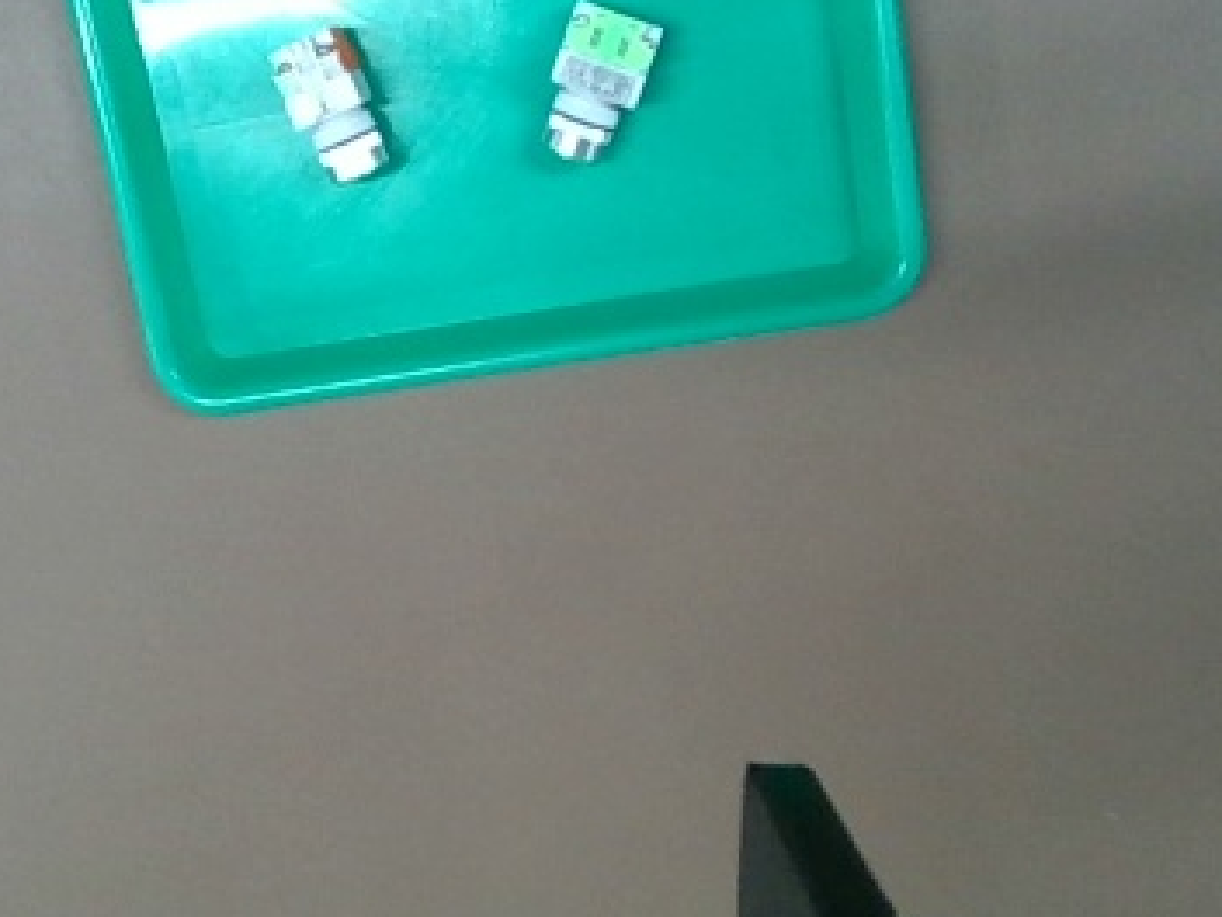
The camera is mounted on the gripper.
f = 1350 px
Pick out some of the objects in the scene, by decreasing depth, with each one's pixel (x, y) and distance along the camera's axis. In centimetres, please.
1. small white connector: [321, 81]; 55.5 cm
2. small white connector: [602, 64]; 54.8 cm

